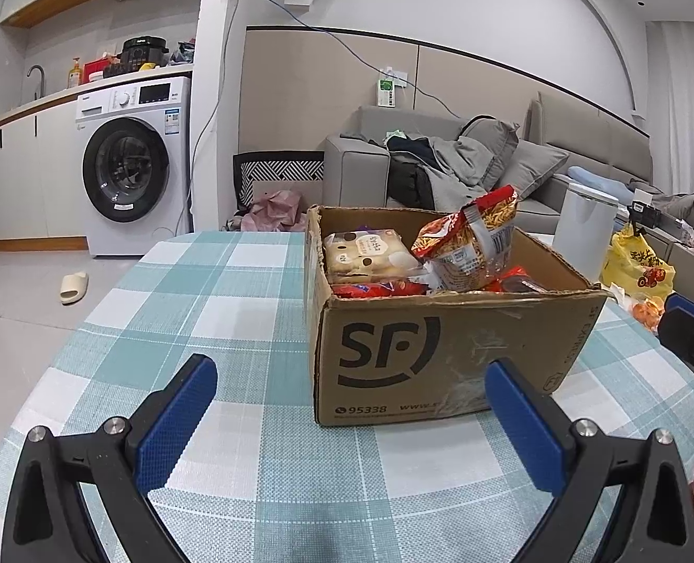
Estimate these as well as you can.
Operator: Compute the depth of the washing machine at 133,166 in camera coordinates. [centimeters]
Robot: Approximately 137.6 cm.
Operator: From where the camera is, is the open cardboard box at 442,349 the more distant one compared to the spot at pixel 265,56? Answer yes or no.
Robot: no
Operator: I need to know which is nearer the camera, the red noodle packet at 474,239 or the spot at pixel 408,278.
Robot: Looks like the red noodle packet at 474,239.
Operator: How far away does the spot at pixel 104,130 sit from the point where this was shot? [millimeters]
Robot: 1204 mm.
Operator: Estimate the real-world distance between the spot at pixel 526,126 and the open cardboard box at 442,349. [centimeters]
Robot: Just about 260.9 cm.
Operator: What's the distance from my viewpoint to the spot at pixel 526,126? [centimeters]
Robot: 204.6 cm, roughly.
